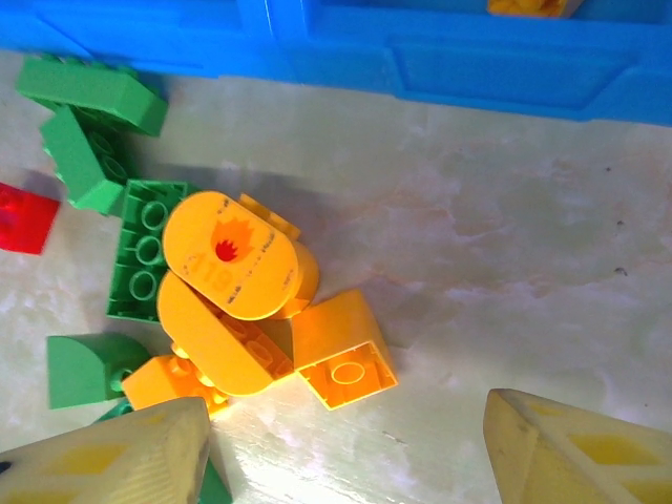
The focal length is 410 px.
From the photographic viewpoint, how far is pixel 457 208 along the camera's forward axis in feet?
0.582

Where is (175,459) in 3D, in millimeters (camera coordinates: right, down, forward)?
(-31, 39, 77)

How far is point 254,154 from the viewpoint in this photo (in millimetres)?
202

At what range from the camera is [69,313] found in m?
0.214

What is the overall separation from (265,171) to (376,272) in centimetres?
7.4

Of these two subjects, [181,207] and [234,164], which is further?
[234,164]

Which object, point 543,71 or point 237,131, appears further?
point 237,131

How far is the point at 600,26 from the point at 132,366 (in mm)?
216

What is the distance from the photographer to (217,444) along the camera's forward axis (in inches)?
7.34

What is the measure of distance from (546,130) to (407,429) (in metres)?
0.139

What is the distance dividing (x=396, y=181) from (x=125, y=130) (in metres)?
0.147

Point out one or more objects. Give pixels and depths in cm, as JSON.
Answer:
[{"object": "small orange lego", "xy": [344, 355], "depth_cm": 15.7}]

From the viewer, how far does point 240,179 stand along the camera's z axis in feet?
0.663

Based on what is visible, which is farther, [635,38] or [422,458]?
[422,458]

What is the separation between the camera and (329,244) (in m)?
0.188

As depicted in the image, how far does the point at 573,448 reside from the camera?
6.4 centimetres

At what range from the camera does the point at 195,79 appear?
0.215 m

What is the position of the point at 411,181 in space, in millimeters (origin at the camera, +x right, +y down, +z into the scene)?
(32, -32, 183)
